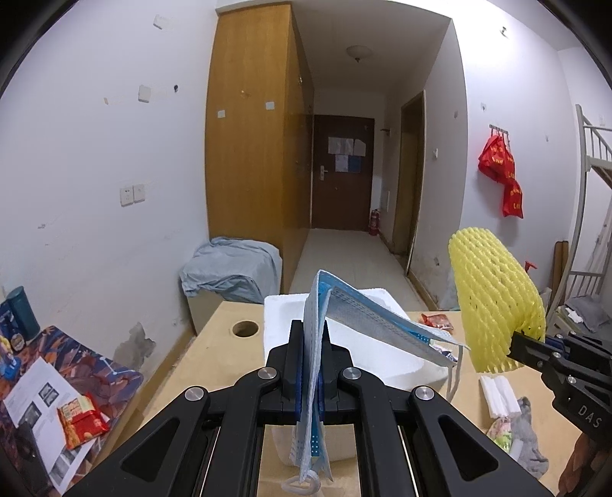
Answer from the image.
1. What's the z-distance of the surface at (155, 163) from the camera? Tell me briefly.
The depth is 97 cm.
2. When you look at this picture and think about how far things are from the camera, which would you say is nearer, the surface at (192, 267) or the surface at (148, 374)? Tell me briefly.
Closer: the surface at (148, 374)
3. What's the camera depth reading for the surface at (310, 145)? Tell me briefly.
Maybe 327 cm.
